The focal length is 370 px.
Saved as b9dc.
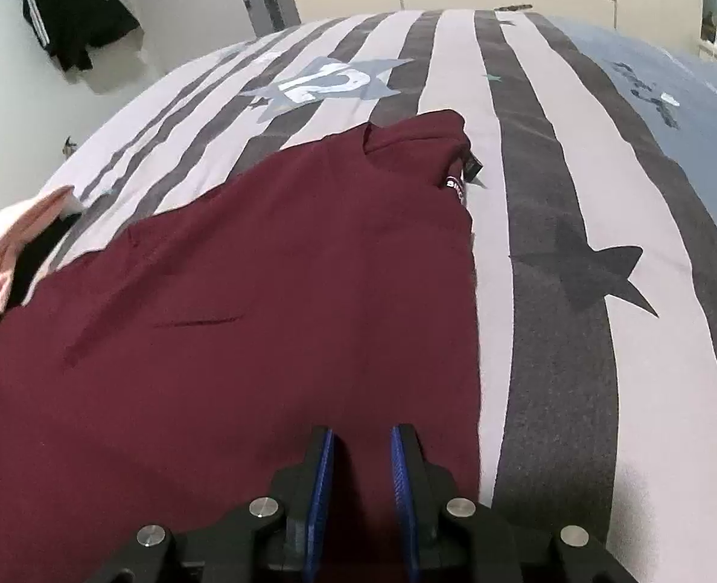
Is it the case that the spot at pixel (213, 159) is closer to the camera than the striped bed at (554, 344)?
no
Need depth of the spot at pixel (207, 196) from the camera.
Estimated at 253 millimeters.
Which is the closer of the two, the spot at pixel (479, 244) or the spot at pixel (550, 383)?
Closer: the spot at pixel (550, 383)
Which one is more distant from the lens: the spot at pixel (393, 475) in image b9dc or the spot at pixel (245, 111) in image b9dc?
I think the spot at pixel (245, 111) in image b9dc.
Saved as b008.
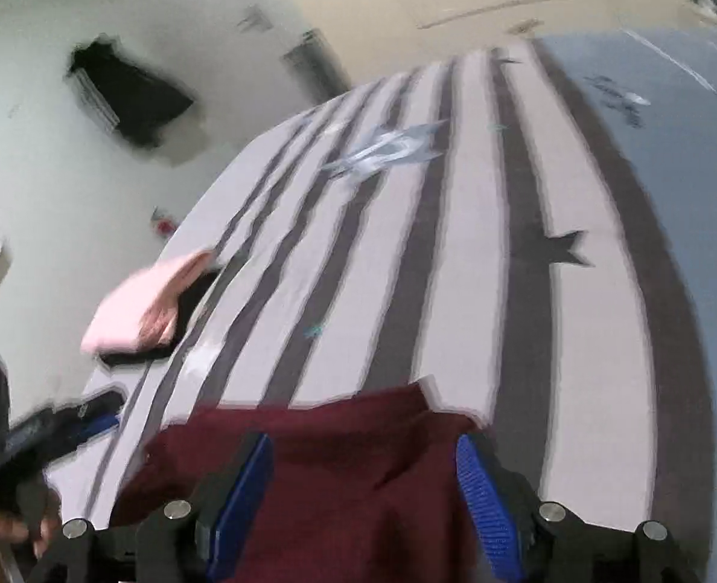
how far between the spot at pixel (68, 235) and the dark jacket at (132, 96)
Around 916 millimeters.
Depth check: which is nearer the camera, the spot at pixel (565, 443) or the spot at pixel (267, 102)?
The spot at pixel (565, 443) is in front.
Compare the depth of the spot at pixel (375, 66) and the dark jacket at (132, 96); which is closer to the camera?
The spot at pixel (375, 66) sits closer.
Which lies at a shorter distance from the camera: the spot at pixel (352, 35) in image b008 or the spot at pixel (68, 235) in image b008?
Looks like the spot at pixel (352, 35) in image b008.
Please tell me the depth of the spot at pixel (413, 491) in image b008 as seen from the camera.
Approximately 186 millimeters.
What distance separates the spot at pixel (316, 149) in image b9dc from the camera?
The spot at pixel (316, 149) in image b9dc sits about 227 millimeters away.
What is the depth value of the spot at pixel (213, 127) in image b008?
Looks like 2427 millimeters.
